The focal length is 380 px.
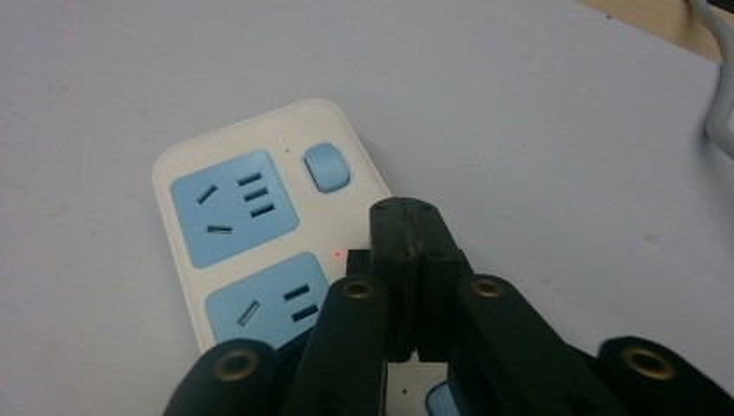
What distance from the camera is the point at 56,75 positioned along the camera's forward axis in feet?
0.60

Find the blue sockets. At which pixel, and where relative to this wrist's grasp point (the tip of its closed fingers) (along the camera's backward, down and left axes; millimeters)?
(232, 207), offset (-8, -7, 52)

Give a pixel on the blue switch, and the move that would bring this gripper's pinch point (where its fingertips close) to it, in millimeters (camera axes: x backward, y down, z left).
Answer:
(328, 167), offset (-14, -20, 22)

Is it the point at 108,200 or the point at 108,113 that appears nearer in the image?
the point at 108,200

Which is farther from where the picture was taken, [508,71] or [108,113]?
[508,71]

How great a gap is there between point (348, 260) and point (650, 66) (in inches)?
8.04

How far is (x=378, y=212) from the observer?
97mm

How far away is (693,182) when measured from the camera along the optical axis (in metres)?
0.17

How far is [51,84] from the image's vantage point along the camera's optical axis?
0.18 metres

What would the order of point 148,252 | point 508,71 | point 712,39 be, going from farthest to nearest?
point 712,39
point 508,71
point 148,252

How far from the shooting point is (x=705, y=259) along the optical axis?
0.488 feet

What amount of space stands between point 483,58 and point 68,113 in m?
0.20

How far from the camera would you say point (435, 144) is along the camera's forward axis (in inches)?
6.71

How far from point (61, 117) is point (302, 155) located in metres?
0.13

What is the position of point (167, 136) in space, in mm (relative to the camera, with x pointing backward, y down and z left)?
(-168, -32, 89)

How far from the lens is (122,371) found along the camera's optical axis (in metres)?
0.12

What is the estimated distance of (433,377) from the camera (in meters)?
0.08

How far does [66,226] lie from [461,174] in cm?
16.1

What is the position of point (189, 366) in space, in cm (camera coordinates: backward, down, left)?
(-12.6, 5.3, 5.9)
